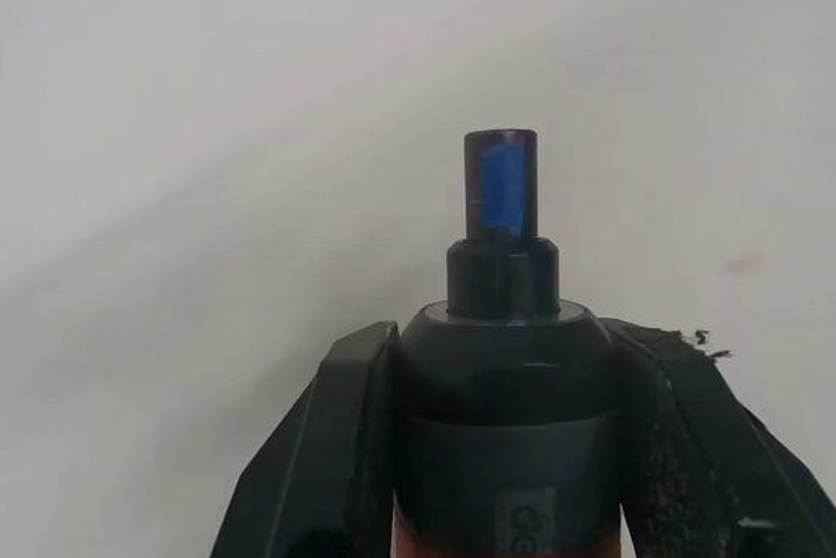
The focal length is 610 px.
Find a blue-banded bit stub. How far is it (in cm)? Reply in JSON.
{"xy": [500, 154], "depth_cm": 8.0}
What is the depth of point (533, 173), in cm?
8.3
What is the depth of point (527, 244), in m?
0.083
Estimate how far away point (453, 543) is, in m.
0.080
